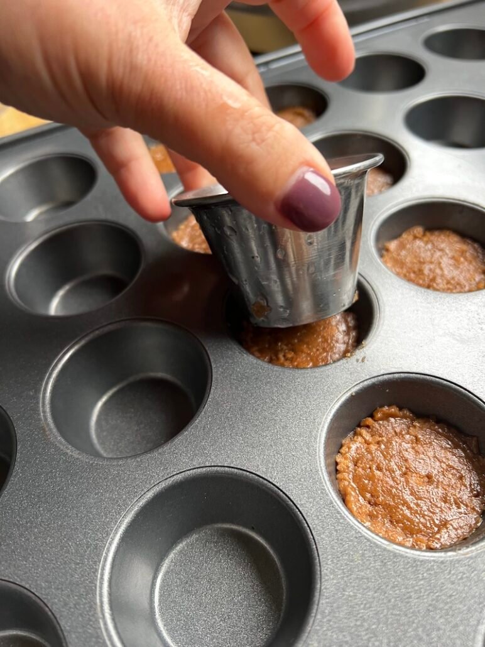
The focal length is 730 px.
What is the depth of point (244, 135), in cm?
17.1
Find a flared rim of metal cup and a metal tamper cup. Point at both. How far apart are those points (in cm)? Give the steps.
Flared rim of metal cup: at (334, 164), depth ≈ 22.3 cm
Metal tamper cup: at (288, 254), depth ≈ 21.9 cm
Offset in the image plane ≈ 3.1 cm
Depth offset = 22.3 − 21.9 = 0.4 cm
Straight-line distance = √(offset in the image plane² + depth offset²) = √(3.1² + 0.4²) = 3.1 cm
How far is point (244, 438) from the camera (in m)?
0.227
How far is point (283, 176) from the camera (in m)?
0.171
